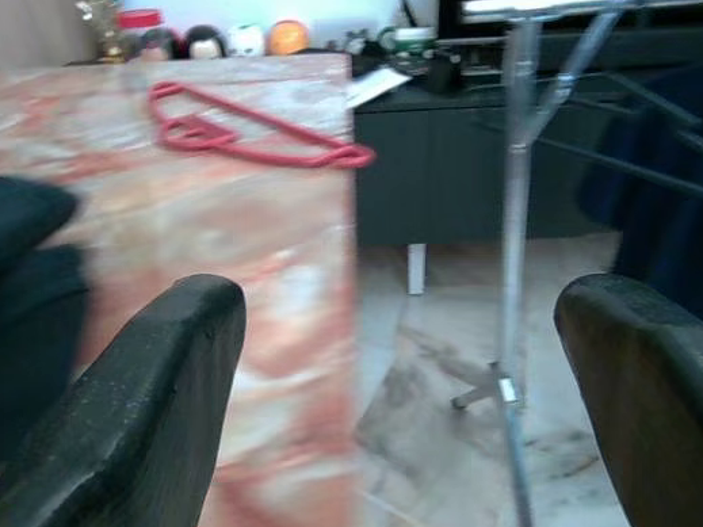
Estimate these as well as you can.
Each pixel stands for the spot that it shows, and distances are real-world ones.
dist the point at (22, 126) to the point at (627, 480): 63 cm
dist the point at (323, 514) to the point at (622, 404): 14 cm
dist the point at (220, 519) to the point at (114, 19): 127 cm
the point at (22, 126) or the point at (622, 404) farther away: the point at (22, 126)
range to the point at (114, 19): 120 cm
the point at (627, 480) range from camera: 8 cm
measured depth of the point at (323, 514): 19 cm
